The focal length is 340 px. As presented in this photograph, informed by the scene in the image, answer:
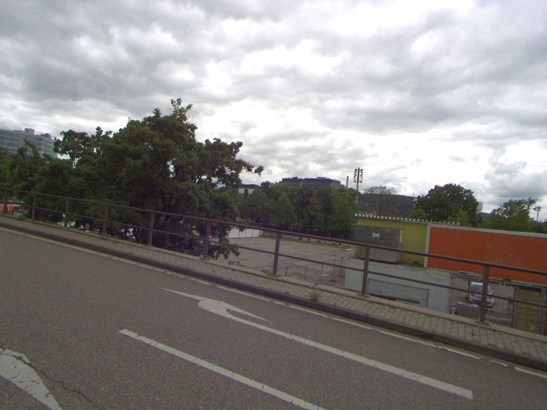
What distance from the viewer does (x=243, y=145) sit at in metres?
15.8

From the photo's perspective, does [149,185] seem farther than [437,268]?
No

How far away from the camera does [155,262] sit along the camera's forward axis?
8016 mm

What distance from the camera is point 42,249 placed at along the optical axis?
320 inches

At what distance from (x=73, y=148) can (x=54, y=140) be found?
1.58m

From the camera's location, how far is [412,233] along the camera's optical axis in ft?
75.9

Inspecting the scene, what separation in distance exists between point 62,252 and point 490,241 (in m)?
20.4

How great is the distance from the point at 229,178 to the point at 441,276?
13745mm

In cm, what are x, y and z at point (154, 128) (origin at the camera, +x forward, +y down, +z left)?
(1200, -266, 431)

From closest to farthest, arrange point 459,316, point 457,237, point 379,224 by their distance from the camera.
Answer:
point 457,237
point 459,316
point 379,224

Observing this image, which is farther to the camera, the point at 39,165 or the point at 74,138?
the point at 74,138

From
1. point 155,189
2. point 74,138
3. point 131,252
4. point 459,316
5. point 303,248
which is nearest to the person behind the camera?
point 131,252

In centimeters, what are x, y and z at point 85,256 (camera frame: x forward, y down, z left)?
(816, 123, 469)

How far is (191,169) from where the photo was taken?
454 inches

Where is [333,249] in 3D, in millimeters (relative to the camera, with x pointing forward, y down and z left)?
(69069, 8758, -12051)

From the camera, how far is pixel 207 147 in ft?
47.1

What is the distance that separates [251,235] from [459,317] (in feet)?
194

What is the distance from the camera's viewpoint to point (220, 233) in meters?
16.9

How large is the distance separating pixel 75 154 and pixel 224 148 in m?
7.74

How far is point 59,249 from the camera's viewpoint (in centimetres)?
855

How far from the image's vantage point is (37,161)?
46.7 ft

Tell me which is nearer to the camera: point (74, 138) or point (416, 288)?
point (74, 138)

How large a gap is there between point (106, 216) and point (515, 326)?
20.8 metres
